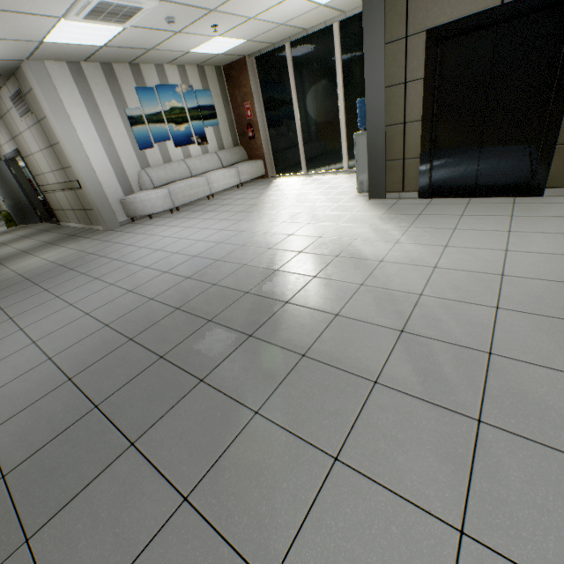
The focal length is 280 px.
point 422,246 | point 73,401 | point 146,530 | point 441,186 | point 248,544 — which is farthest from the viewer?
point 441,186

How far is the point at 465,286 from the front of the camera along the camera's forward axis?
2.28 m

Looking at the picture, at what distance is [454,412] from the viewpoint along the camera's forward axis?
1.40 meters

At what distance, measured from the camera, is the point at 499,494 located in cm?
109

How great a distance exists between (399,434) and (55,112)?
25.6ft

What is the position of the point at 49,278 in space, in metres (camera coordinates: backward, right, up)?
(-4.41, -3.63, 0.06)

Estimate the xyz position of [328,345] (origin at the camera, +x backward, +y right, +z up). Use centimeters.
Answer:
(-197, 32, -45)

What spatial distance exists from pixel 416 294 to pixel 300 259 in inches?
54.6

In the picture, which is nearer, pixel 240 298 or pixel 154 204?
pixel 240 298

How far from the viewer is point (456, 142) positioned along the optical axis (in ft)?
13.2

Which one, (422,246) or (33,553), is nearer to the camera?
(33,553)

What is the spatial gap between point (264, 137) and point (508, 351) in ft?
29.3

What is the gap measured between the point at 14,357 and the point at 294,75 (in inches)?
332

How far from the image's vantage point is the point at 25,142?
23.6 feet

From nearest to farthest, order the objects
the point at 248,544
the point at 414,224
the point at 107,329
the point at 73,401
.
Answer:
the point at 248,544 < the point at 73,401 < the point at 107,329 < the point at 414,224

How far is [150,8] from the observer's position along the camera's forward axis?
4.13 meters

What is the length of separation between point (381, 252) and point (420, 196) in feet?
6.78

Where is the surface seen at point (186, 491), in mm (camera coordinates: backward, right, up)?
(-1307, -443, -970)

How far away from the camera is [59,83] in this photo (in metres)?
5.62

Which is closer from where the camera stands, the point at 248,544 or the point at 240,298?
the point at 248,544

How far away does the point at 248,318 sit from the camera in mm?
2443

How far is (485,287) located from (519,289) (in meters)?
0.21

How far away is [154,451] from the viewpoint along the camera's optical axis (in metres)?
1.51
